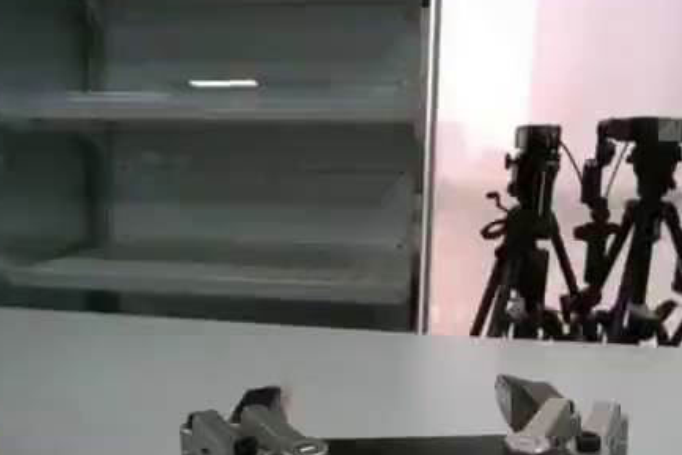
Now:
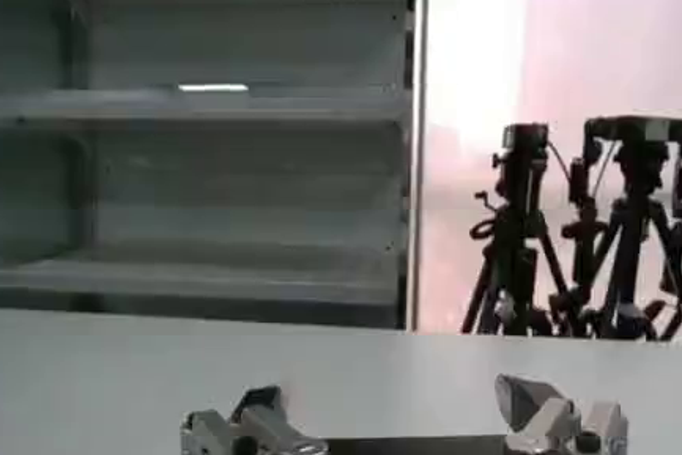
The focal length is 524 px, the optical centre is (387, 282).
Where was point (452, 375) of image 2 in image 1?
[462, 377]
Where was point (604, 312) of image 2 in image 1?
[614, 313]
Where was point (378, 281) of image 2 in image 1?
[390, 280]
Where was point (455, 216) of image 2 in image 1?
[467, 215]
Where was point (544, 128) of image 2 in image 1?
[557, 130]
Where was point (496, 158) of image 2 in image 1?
[509, 159]
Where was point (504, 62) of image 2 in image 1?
[517, 61]
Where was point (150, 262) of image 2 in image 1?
[164, 259]
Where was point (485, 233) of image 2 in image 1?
[497, 233]
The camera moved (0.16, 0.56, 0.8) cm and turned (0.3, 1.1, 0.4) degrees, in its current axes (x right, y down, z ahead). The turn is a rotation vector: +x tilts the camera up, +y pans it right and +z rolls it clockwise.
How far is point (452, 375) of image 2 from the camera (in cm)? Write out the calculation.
In image 1: (462, 377)
Lens distortion: small
Without the rotation = (462, 377) rotated by (-0.3, -1.1, -0.4) degrees = (452, 379)
Shift in y = 379 - 375 = 4 px, too small to triangulate
Depth ≈ 48.1 cm
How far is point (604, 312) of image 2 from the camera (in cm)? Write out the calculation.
In image 1: (614, 313)
Lens distortion: small
Without the rotation = (614, 313) rotated by (-0.3, -1.1, -0.4) degrees = (602, 314)
Shift in x = 602 - 604 = -2 px, too small to triangulate
Depth ≈ 114.3 cm
